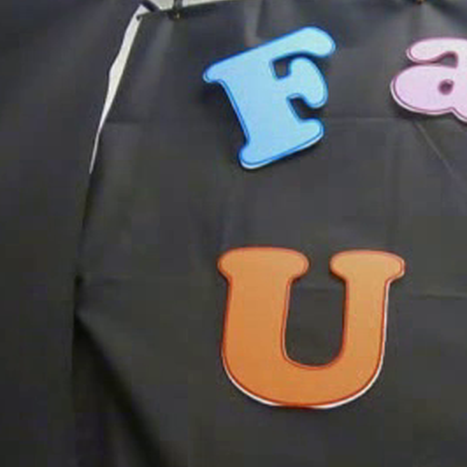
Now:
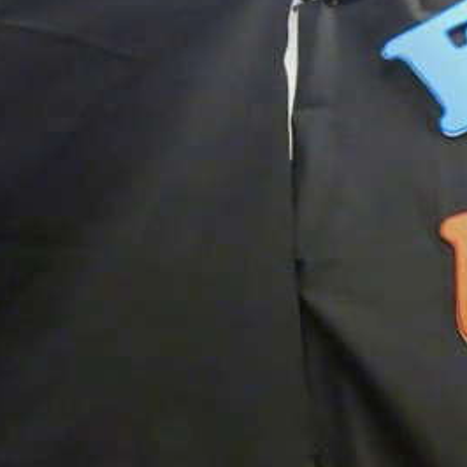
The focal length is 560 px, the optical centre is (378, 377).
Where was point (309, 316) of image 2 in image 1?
[82, 336]
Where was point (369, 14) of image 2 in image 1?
[205, 33]
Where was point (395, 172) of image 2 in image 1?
[186, 200]
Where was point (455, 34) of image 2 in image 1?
[279, 64]
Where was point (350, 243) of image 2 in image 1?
[128, 266]
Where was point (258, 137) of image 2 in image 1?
[64, 149]
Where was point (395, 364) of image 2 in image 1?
[155, 391]
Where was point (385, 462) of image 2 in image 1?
out of view
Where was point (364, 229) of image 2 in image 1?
[144, 253]
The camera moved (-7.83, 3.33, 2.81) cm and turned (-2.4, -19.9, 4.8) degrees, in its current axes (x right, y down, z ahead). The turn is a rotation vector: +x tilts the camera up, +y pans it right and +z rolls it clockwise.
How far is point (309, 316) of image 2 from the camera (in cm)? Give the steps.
In image 1: (82, 336)
Lens distortion: too large to triangulate
Depth by eye ≈ 103.0 cm
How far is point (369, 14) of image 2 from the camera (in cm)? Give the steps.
In image 1: (205, 33)
Lens distortion: too large to triangulate
Depth by eye ≈ 99.7 cm
